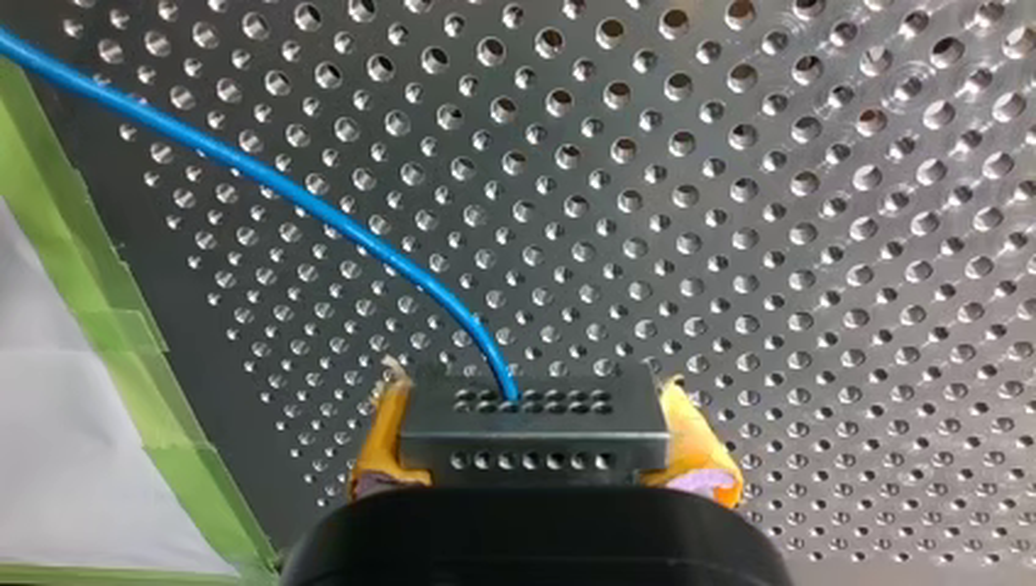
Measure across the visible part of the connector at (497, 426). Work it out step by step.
True size ≈ 4.1 cm
Edges: (401, 426), (663, 426)
Size in pixels = 663 − 401 = 262 px
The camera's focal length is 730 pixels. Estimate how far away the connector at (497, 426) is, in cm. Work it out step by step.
Distance from the camera = focal length × true size ÷ size in pixels = 730 × 4.1 ÷ 262 = 11.4 cm
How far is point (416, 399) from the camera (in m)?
0.122
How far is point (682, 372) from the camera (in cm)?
31.8
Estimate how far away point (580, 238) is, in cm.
28.6
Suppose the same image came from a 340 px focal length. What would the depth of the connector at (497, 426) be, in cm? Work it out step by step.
Distance from the camera = focal length × true size ÷ size in pixels = 340 × 4.1 ÷ 262 = 5.3 cm
